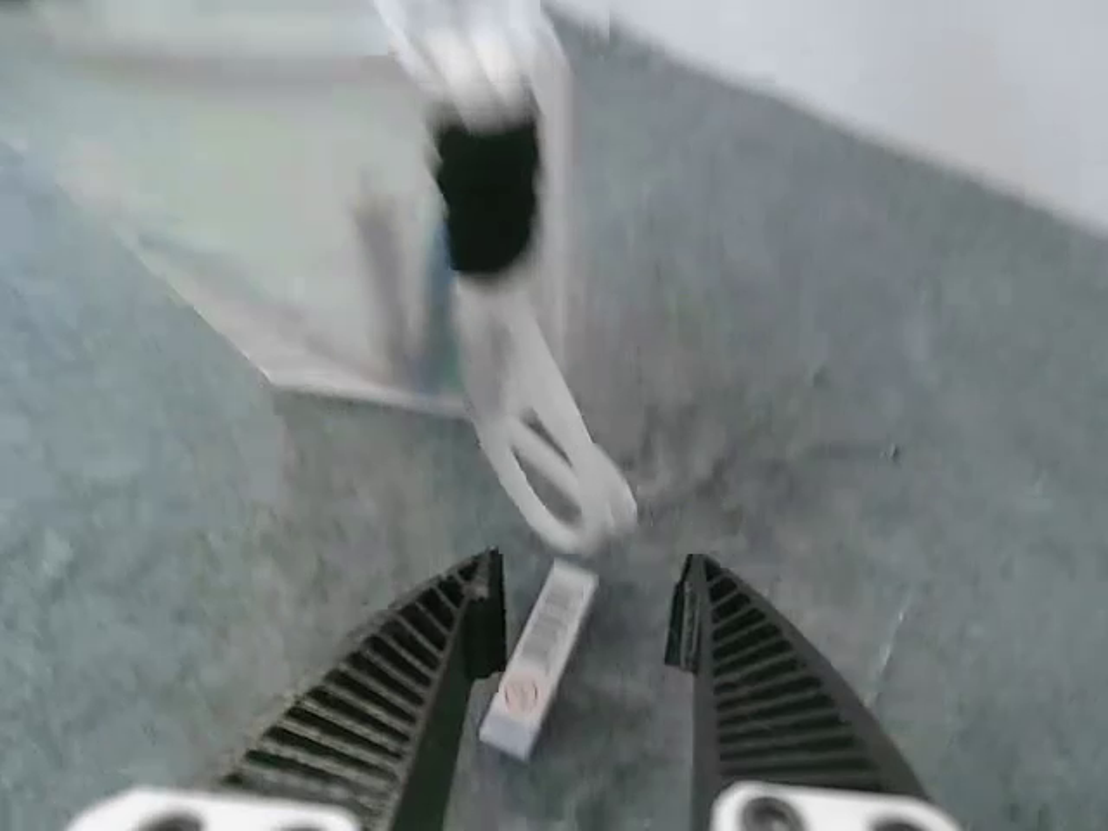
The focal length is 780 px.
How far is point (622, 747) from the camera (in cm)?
23.4
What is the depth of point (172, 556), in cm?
27.3
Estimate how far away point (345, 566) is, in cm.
26.8
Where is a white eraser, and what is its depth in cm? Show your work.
Pixel: (513, 719)
Endpoints: (501, 751), (578, 569)
Apparent size = √((578 − 501)² + (751 − 569)²) = 198 px
Real size ≈ 5.6 cm
Depth = focal length × real size ÷ apparent size = 780 × 5.6 ÷ 198 = 22.1 cm
